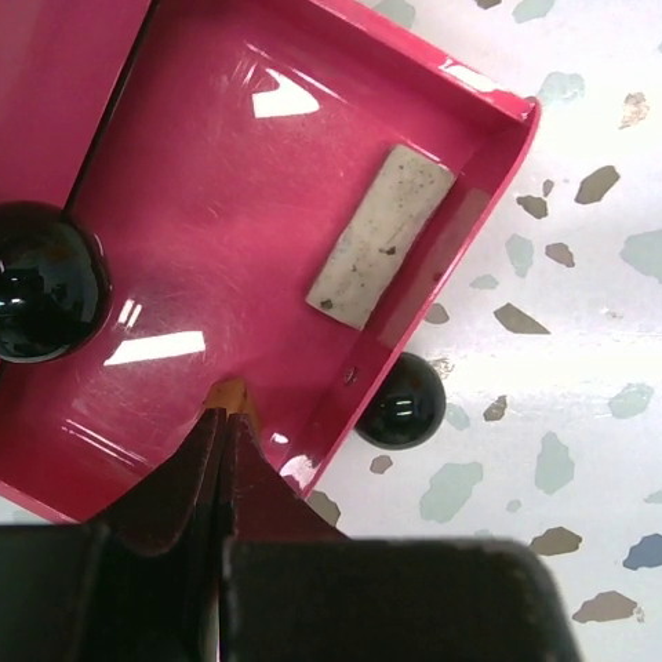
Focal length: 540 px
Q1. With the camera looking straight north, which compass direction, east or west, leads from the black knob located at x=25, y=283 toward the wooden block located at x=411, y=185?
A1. east

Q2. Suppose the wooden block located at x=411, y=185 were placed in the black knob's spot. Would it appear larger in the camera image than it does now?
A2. yes

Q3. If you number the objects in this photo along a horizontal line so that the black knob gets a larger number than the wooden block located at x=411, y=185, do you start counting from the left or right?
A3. right

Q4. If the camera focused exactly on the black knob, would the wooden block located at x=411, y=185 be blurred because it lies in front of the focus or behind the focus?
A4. behind the focus

